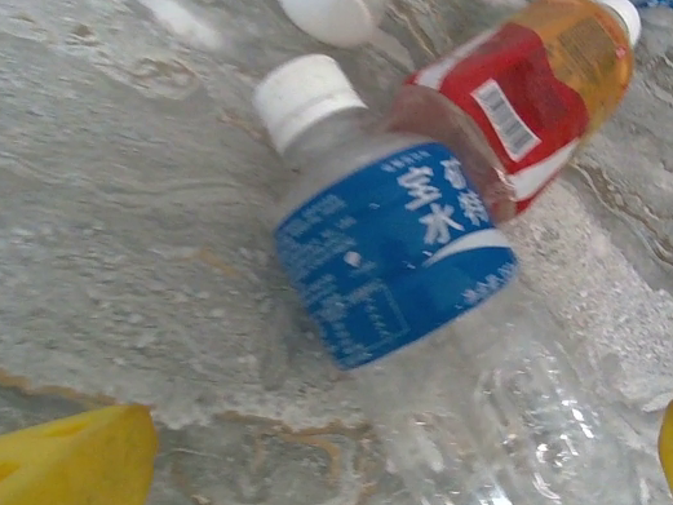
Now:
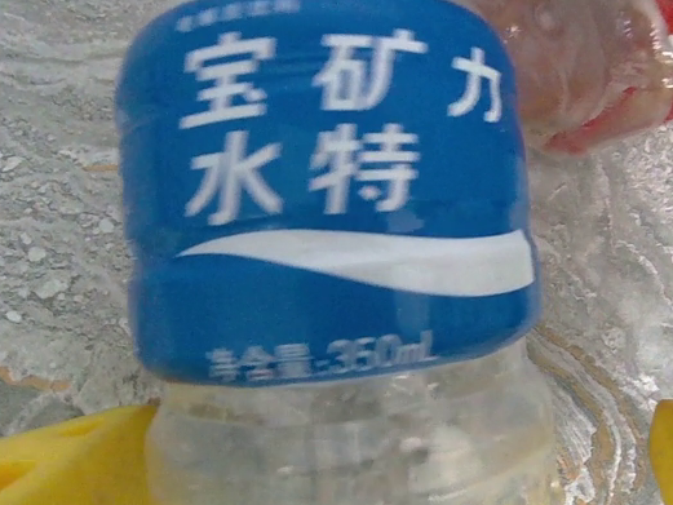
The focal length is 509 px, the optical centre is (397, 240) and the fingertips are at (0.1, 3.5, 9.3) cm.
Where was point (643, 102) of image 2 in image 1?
[504, 207]
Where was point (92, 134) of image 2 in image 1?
[170, 238]
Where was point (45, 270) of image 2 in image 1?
[140, 328]
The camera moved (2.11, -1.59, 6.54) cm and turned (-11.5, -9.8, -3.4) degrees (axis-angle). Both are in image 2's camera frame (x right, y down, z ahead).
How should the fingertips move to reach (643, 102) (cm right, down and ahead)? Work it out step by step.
In image 1: (504, 207)
Lens distortion: small, but the point shifts too little to triangulate reliably
Depth ≈ 8.1 cm
Right of the camera = (x - centre x) × depth / focal length = (643 - 397) × 8.1 / 509 = 3.9 cm
Down from the camera = (y - centre y) × depth / focal length = (102 - 240) × 8.1 / 509 = -2.2 cm
Offset = (right, down, depth) - fingertips = (3.9, -2.2, 8.1) - (0.1, 3.5, 9.3) = (3.8, -5.7, -1.2) cm
Is that point where the fingertips would close? no
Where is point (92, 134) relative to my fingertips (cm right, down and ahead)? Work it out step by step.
In image 1: (170, 238)
Lens distortion: small
Corrected for the turn = (170, 238) rotated by (11.5, 9.8, 3.4) degrees = (268, 127)
Shift in x = 268 - 92 = 176 px
Pixels from centre = 268 - 397 = -129 px
Depth = (focal length × move right - pixels from centre × move ahead) / shift = (509 × 2.11 - (-129) × 6.54) / 176 = (1073.99 - (-843.66)) / 176 = 1917.65 / 176 = 10.9 cm
Right of the camera = (x - centre x) × depth / focal length = (92 - 397) × 10.9 / 509 = -6.5 cm
Down from the camera = (y - centre y) × depth / focal length = (134 - 240) × 10.9 / 509 = -2.3 cm
Offset = (right, down, depth) - fingertips = (-6.5, -2.3, 10.9) - (0.1, 3.5, 9.3) = (-6.6, -5.8, 1.6) cm
Is that point where the fingertips would close? no
